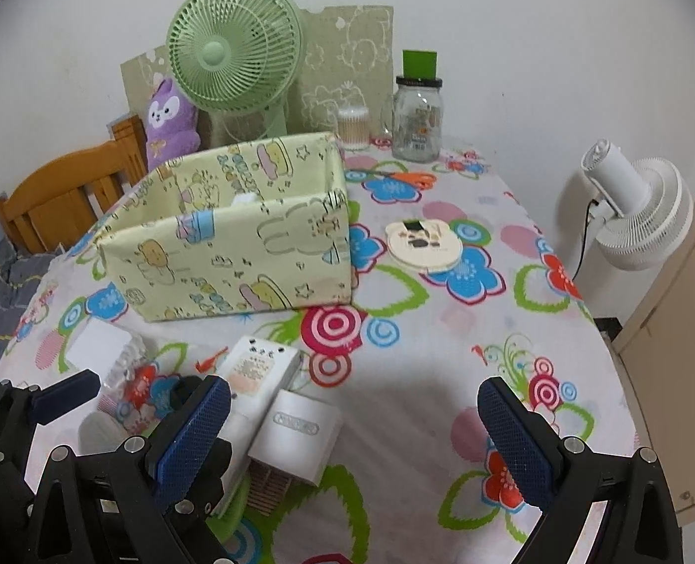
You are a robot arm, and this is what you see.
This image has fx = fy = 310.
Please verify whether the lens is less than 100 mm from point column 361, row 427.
No.

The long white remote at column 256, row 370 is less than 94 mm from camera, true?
No.

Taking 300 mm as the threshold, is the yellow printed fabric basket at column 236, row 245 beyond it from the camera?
No.

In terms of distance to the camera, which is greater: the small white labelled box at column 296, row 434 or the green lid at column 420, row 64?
The green lid.

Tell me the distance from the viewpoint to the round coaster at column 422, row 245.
286 mm.

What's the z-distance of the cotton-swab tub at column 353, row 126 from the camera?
488 mm.

